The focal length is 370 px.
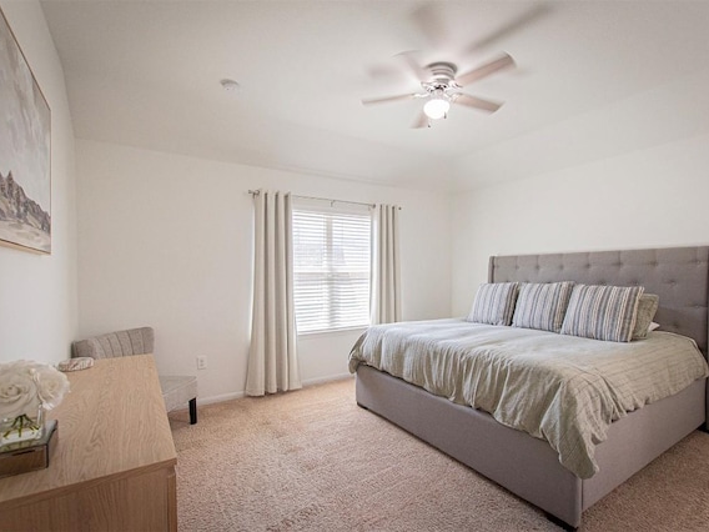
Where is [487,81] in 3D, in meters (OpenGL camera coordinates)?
(0.93, 1.29, -2.59)

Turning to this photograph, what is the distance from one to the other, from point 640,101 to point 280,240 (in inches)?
129

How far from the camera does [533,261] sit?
4.03m

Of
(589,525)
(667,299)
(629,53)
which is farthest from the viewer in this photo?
(667,299)

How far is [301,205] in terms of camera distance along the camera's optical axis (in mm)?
4042

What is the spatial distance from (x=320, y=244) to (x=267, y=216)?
0.70 m

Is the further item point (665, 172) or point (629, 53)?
point (665, 172)

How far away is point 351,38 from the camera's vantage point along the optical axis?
2.09 metres

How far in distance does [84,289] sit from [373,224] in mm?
2947

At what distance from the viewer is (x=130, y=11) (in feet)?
6.29

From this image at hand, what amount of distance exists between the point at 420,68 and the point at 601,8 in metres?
0.91

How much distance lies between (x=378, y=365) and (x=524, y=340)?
1191mm

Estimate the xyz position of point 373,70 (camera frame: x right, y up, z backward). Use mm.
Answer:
(127, 1280, -2431)

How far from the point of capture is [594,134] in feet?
10.7

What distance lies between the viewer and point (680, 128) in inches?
115

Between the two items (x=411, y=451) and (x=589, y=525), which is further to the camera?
(x=411, y=451)

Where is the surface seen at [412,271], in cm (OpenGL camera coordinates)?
(76, -8, -487)

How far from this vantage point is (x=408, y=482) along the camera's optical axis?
222 cm

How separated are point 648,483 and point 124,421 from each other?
9.06 feet

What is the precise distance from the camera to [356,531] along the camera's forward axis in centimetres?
182

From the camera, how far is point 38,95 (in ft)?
5.42

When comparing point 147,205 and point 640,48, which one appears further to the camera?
point 147,205

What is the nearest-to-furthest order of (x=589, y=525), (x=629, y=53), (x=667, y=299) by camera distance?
1. (x=589, y=525)
2. (x=629, y=53)
3. (x=667, y=299)
